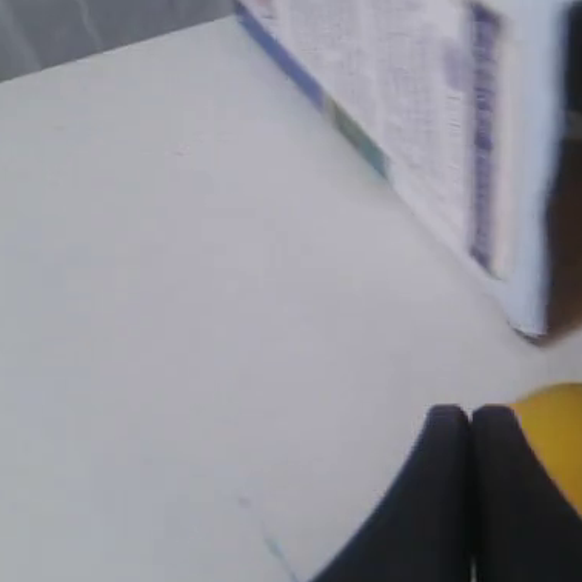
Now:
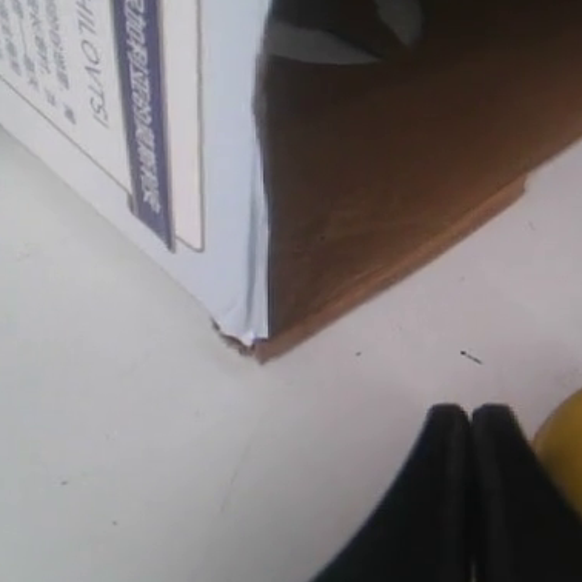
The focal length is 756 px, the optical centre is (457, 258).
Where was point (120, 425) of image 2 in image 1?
[460, 377]
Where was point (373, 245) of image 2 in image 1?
out of view
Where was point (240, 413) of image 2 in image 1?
[524, 379]
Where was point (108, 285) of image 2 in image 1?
[450, 295]
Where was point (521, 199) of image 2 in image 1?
out of view
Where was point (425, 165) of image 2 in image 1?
out of view
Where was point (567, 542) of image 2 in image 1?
on the gripper
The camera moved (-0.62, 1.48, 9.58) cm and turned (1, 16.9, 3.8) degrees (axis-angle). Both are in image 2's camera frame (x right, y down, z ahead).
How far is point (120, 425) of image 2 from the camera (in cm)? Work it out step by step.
Match in image 1: (460, 377)
Lens distortion: small
Without the rotation = (460, 377) rotated by (-1, -16.9, -3.8) degrees = (239, 403)
Parallax in x = 239 − 120 = 119 px
Pixels from centre = 239 − 457 = -218 px
Depth = (focal length × move right − pixels from centre × move ahead) ÷ parallax = (756 × (-0.62) − (-218) × 9.58) ÷ 119 = (-468.72 − (-2088.44)) ÷ 119 = 1619.72 ÷ 119 = 13.6 cm
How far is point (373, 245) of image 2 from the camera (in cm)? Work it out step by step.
Match in image 1: out of view, so can't triangulate
Depth by eye ≈ 18.5 cm
